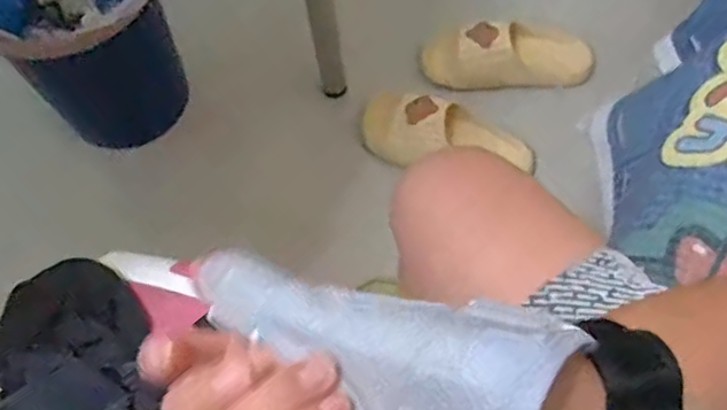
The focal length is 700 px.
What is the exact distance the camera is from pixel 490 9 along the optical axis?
1702 millimetres

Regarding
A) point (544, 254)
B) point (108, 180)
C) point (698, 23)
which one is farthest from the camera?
point (108, 180)

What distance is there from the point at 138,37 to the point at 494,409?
3.214 feet

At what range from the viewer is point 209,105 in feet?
4.518

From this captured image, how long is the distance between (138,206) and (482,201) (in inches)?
38.42

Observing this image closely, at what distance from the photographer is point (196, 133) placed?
4.541ft

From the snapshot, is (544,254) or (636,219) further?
(636,219)

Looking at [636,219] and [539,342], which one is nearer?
[539,342]

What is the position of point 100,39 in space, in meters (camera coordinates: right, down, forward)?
(-0.365, -0.225, 1.042)

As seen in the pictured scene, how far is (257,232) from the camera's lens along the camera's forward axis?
142.6cm

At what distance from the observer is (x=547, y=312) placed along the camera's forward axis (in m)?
0.455

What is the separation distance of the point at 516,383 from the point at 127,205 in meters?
1.243

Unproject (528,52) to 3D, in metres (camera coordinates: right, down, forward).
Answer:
(0.277, -0.249, 1.198)

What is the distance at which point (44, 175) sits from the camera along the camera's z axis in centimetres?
129.6

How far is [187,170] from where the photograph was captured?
139.0cm

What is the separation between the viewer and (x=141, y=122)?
111.4cm

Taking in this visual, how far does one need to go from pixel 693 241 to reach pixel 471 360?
16.02 inches

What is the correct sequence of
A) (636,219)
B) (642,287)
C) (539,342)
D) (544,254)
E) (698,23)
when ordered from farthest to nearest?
(698,23) → (636,219) → (544,254) → (642,287) → (539,342)

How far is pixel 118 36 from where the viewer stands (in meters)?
1.063

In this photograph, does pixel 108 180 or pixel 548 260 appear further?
pixel 108 180

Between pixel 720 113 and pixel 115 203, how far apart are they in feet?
3.522

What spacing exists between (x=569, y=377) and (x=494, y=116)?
98.4 centimetres

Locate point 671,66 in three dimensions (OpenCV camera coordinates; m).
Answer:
(0.359, -0.158, 0.823)
